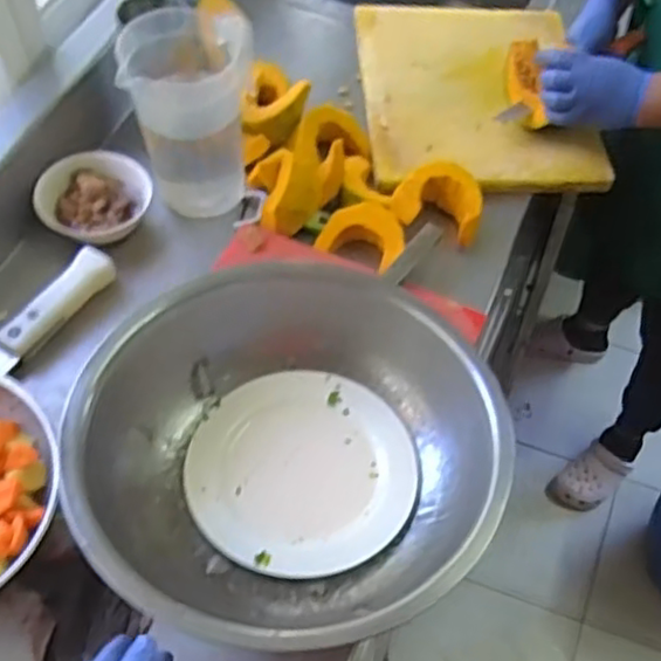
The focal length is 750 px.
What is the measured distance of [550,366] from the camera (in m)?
1.968

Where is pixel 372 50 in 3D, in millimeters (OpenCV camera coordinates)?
(70, -409, 1260)

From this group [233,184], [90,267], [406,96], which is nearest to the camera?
[90,267]

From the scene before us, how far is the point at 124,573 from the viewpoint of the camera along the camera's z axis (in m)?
0.623

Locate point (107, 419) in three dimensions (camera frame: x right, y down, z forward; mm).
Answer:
(-230, 99, 793)

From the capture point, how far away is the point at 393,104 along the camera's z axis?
47.02 inches

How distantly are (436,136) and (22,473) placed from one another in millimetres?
734

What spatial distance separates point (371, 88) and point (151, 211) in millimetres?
390

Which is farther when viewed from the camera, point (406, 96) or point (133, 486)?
point (406, 96)

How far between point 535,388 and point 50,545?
4.816ft

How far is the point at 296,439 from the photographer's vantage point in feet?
2.735

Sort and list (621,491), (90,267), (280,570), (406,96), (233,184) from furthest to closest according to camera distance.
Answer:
(621,491) → (406,96) → (233,184) → (90,267) → (280,570)

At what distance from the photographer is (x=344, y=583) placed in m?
0.724

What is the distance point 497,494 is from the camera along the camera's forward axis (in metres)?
0.679

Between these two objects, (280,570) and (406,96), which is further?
(406,96)

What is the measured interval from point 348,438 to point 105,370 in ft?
0.863

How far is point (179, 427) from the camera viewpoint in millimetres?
836

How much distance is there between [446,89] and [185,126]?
0.427m

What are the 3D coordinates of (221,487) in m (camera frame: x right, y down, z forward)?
(-0.114, 0.171, 0.791)

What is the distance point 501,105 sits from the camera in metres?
1.194

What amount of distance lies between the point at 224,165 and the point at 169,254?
13.7 cm

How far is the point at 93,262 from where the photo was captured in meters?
0.963
